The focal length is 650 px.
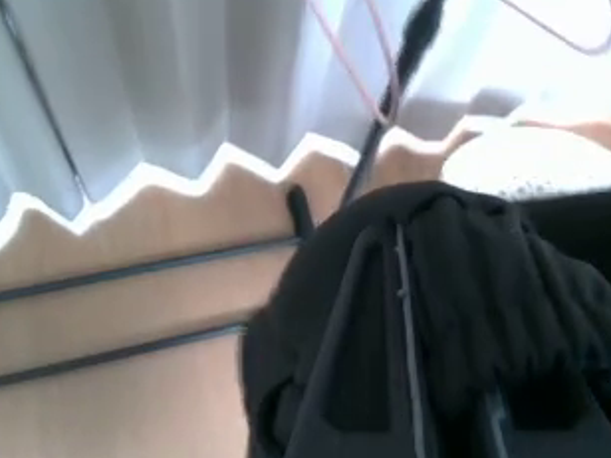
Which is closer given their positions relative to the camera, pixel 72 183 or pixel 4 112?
pixel 4 112

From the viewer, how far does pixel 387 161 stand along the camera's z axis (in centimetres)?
157.2

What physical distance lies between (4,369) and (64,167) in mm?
405

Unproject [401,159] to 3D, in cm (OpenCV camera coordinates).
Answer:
(23.8, -17.0, 158.3)

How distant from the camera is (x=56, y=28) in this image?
3.096ft

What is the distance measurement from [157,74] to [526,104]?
0.90 metres

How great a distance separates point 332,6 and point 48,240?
0.75 metres

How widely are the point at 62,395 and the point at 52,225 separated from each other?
35.7cm

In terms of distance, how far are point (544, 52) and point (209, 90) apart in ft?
2.29

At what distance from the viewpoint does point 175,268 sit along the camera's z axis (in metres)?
1.41

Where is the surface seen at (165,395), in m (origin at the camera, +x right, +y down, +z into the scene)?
(-0.270, 0.328, 1.295)

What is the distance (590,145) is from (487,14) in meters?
0.34

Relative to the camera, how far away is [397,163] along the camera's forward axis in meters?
1.58

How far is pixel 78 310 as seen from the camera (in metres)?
1.35

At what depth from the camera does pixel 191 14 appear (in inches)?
39.16

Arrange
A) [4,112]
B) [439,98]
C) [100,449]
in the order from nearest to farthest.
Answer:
[4,112]
[100,449]
[439,98]

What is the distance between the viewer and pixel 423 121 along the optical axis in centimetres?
152.8

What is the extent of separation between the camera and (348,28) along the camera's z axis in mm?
1190

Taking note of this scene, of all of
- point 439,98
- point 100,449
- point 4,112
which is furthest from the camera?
point 439,98

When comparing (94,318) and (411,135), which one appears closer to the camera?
(94,318)

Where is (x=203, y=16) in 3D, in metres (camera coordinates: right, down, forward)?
(-0.151, -0.322, 1.028)

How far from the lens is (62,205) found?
1348 millimetres

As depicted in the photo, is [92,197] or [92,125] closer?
[92,125]
